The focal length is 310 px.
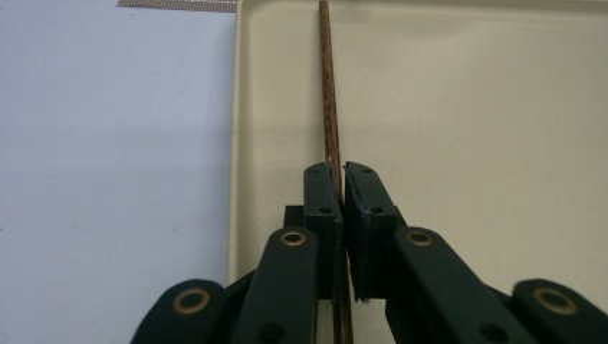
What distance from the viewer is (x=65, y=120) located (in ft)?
0.46

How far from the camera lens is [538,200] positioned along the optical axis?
0.457ft

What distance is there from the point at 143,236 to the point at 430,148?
13.0cm

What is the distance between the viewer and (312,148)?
0.14m

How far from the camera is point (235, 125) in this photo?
0.433 feet

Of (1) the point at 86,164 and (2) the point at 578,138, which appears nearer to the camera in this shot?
(1) the point at 86,164

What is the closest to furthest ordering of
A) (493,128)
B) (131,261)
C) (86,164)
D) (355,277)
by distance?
(355,277), (131,261), (86,164), (493,128)

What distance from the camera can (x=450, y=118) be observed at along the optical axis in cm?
16.4

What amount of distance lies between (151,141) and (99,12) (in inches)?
4.61

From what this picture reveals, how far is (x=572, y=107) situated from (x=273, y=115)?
0.17 meters

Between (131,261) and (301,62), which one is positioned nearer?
(131,261)

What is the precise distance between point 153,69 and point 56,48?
0.06 meters

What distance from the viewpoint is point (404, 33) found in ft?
0.68

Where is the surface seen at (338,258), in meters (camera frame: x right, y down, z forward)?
(0.009, 0.022, 0.078)

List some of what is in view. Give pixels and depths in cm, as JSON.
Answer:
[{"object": "cream tray", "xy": [467, 107], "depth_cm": 17.1}]

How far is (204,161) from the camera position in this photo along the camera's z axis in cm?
13.5

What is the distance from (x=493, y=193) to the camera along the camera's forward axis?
0.14m

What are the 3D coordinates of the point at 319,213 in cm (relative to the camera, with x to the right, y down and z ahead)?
(0.4, 1.0, 7.6)
